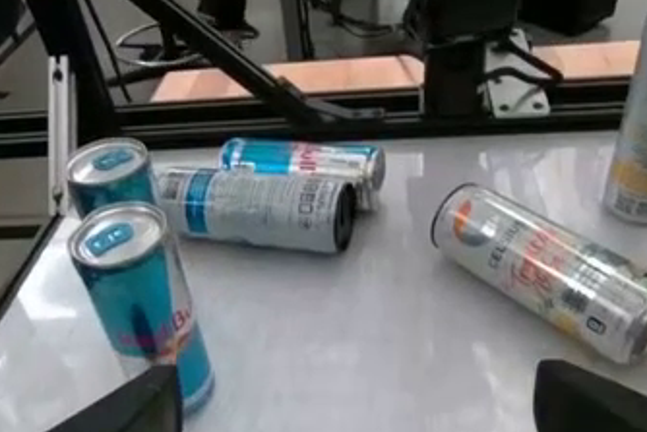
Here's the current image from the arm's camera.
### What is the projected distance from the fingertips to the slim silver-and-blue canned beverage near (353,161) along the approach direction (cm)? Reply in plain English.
The fingertips would draw even with the slim silver-and-blue canned beverage near (353,161) after a forward move of 40.0 cm.

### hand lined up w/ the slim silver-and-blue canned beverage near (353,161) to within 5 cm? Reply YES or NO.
YES.

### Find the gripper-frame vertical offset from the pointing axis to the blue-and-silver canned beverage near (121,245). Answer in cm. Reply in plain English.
The gripper's vertical error to the blue-and-silver canned beverage near (121,245), expressed in its own frame, is 3.4 cm down.

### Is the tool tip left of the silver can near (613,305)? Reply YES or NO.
YES.

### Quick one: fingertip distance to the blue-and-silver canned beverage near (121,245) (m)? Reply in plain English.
From the end effector fingertips to the blue-and-silver canned beverage near (121,245) it is 0.235 m.

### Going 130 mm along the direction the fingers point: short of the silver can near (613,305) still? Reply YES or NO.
YES.

